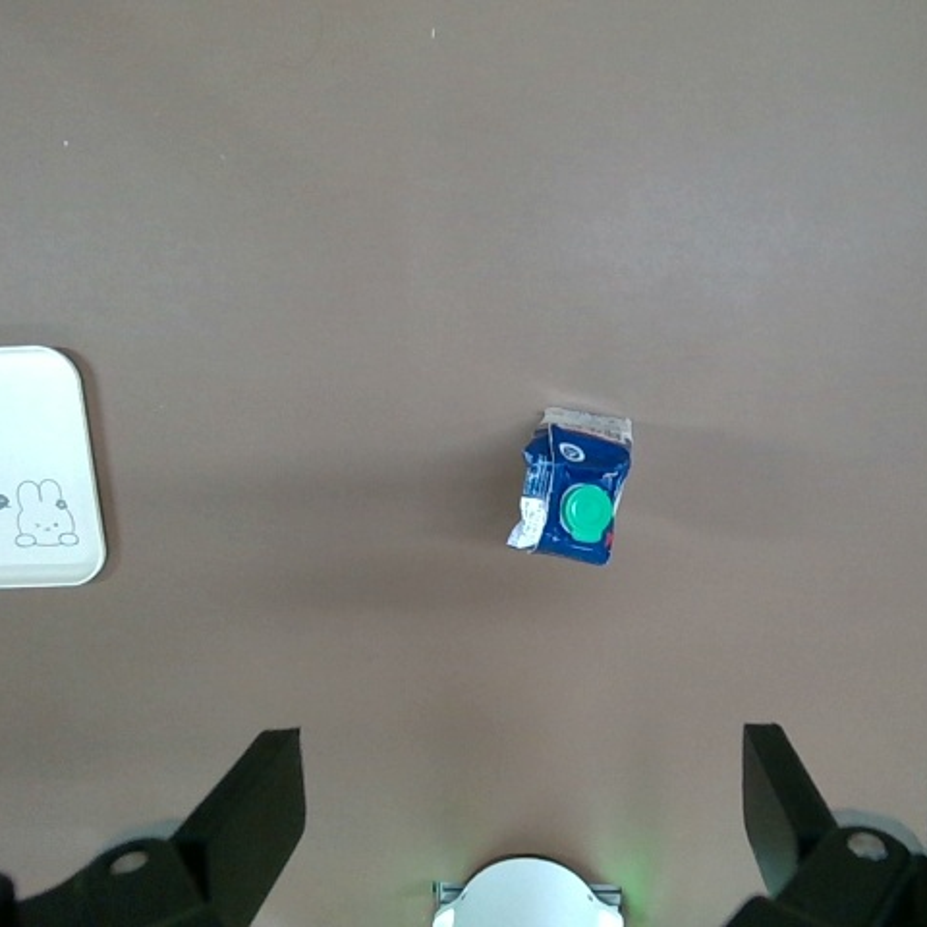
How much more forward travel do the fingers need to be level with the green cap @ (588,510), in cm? 29.4
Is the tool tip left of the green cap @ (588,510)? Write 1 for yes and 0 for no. 1
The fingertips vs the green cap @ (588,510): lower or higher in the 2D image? lower
